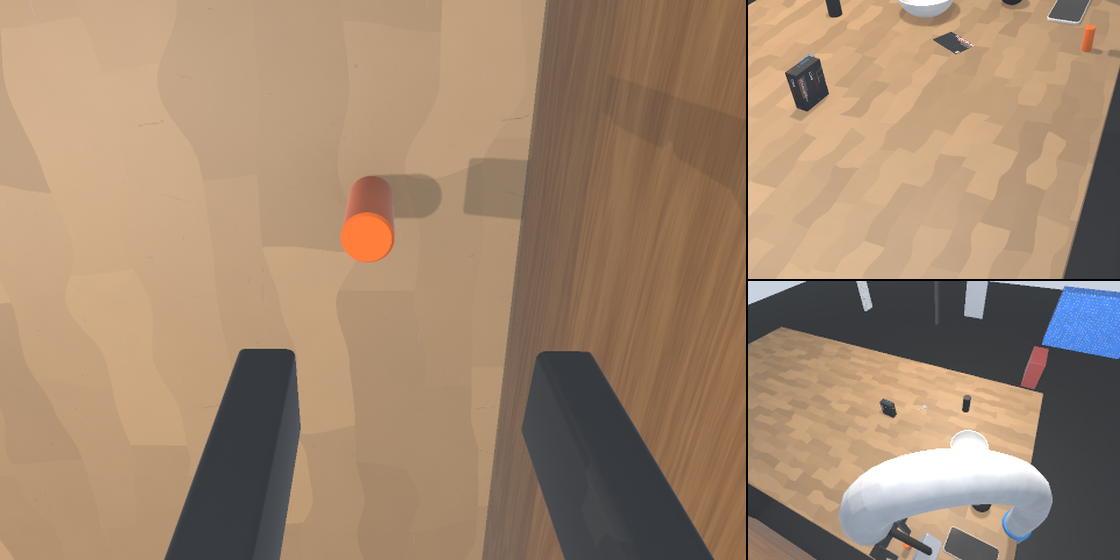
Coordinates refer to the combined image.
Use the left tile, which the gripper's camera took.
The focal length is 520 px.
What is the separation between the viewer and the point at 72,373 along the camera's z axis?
302mm

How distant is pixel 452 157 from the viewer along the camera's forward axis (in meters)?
0.240

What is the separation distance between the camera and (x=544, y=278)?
75.4 centimetres

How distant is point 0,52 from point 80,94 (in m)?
0.035

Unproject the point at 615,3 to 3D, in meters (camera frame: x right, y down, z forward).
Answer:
(0.237, -0.270, 0.513)

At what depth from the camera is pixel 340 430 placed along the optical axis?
12.43 inches

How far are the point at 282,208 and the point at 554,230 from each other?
1.758ft

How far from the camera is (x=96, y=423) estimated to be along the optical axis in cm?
31.9

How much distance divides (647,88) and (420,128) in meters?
0.318

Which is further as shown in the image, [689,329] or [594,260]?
[594,260]

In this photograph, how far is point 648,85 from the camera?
447 mm

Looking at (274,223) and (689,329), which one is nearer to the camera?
(274,223)

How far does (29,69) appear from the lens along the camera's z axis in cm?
22.8

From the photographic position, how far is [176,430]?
0.319m

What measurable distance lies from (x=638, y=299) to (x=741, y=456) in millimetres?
165

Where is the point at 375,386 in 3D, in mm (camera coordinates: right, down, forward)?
(1, 60, 300)

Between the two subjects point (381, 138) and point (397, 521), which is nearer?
point (381, 138)
